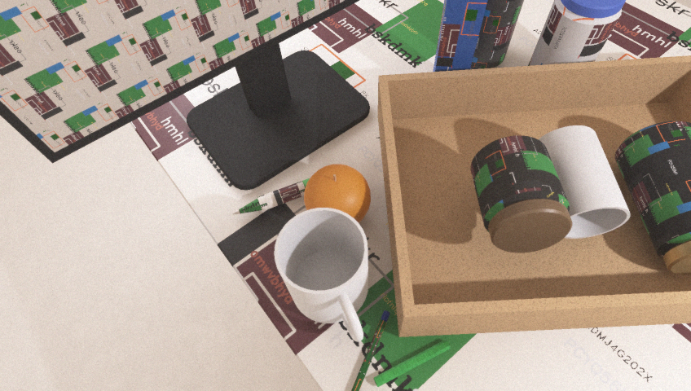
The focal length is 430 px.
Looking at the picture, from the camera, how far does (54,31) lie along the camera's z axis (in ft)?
1.18

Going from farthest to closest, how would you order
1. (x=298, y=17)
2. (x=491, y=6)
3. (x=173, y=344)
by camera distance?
(x=173, y=344), (x=491, y=6), (x=298, y=17)

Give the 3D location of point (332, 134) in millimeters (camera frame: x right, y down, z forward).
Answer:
(-17, -81, 575)

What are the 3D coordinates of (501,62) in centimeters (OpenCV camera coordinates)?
(22.8, -19.5, 63.0)

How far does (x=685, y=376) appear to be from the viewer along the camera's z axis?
1.351 ft

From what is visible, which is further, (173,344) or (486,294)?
(173,344)

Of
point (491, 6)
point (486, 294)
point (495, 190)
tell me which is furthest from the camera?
point (491, 6)

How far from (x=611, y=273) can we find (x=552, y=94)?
236 mm

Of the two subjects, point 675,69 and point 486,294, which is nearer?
point 486,294

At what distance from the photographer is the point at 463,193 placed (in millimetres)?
525

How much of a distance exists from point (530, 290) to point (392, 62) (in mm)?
381

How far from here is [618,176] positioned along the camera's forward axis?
52.6cm

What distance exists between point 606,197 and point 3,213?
1688 millimetres

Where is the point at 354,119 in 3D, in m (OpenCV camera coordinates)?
(0.012, -0.103, 0.586)

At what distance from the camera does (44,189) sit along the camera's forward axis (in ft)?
4.74

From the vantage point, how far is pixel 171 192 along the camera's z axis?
1413 millimetres

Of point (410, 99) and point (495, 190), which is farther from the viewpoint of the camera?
point (410, 99)

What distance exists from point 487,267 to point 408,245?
3.51 inches

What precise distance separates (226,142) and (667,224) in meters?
0.51

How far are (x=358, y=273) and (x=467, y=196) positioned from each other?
8.17 inches

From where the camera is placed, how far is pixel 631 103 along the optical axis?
1.906ft

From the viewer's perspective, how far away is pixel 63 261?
4.279 feet

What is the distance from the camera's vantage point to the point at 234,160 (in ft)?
1.84
